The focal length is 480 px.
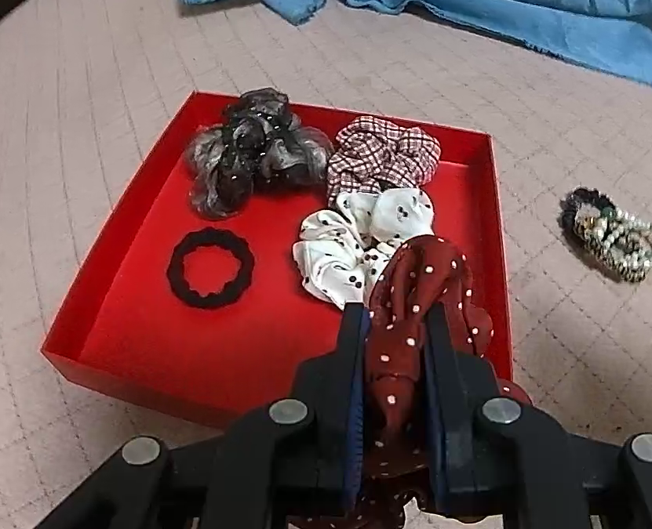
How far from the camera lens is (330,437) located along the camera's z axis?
81mm

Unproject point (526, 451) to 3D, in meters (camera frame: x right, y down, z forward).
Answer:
(0.031, 0.031, 0.069)

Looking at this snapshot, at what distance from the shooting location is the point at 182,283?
0.281 m

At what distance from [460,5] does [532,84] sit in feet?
0.528

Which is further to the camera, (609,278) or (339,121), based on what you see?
(339,121)

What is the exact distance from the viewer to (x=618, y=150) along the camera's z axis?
384 mm

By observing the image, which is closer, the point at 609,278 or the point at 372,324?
the point at 372,324

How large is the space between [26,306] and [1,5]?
98.1 cm

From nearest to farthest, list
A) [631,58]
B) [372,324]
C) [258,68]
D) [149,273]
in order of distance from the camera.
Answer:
[372,324]
[149,273]
[258,68]
[631,58]

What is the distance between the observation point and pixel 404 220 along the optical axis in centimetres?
25.8

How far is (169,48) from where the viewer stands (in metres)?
0.464

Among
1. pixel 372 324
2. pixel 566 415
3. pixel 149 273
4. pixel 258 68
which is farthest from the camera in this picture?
pixel 258 68

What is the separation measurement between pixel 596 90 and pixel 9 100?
0.644 meters

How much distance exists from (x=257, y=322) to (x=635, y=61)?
21.68 inches

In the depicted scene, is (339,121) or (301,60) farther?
(301,60)

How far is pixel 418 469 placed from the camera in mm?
103

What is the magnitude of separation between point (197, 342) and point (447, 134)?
9.07 inches

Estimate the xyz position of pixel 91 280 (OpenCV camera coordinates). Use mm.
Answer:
(-138, 14, 260)

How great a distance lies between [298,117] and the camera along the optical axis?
338mm

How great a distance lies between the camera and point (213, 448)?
0.267ft

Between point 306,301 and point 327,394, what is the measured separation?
0.193 metres

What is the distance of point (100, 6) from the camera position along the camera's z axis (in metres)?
0.528

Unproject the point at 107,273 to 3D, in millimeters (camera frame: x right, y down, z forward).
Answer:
(-135, 9, 276)
